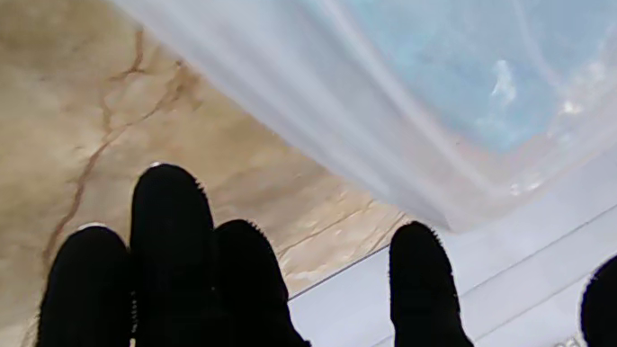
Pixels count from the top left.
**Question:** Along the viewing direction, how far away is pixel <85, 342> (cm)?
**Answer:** 9.2 cm

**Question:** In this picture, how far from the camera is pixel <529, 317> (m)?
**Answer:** 0.278 m

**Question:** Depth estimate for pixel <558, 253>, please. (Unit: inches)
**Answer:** 11.5 in

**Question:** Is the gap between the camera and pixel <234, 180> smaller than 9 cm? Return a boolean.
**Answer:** false

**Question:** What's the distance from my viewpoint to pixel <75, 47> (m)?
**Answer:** 0.130 m

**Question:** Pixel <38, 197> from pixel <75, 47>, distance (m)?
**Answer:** 0.057 m

